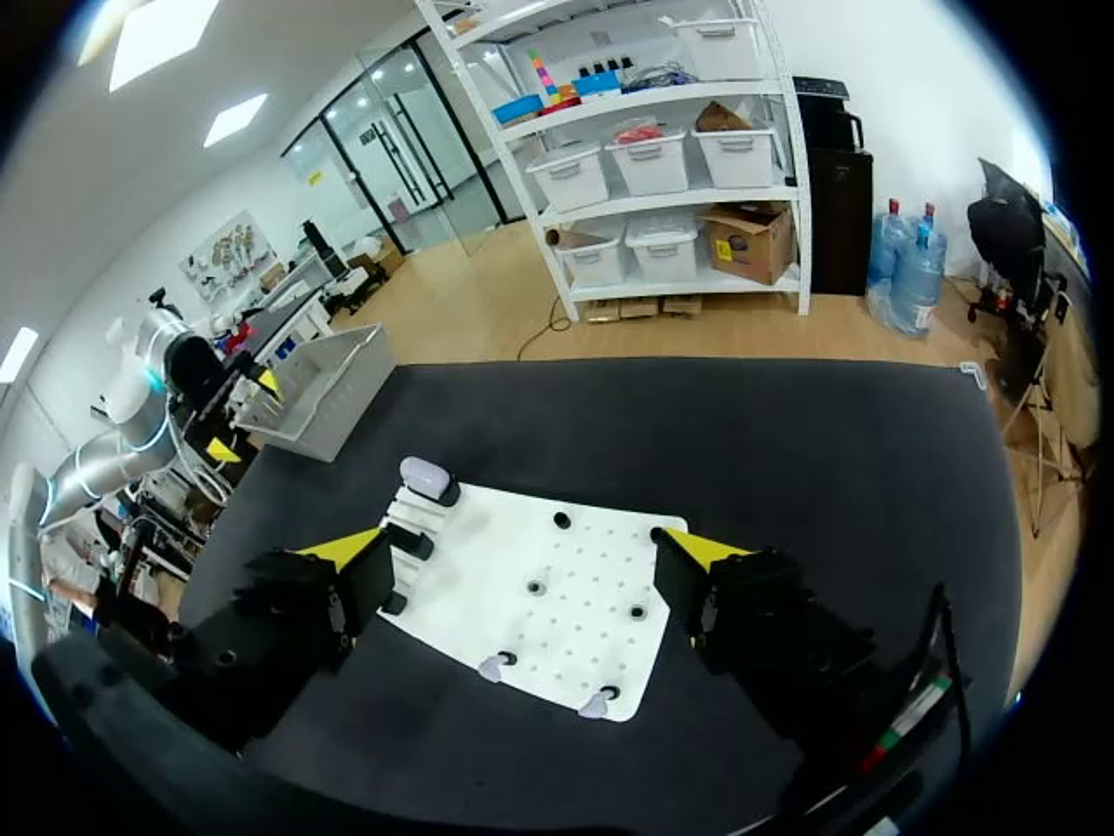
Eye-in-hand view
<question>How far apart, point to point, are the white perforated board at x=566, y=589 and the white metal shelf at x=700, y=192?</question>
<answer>139.2 cm</answer>
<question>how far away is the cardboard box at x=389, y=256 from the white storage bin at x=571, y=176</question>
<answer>325.2 cm</answer>
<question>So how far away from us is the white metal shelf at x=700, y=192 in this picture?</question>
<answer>110.2 cm</answer>
